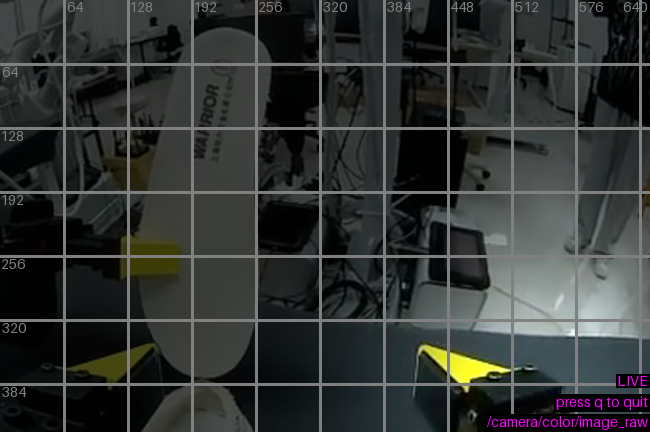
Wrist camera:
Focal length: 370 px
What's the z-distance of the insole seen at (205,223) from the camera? ~23.5 cm
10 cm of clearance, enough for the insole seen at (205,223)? Yes
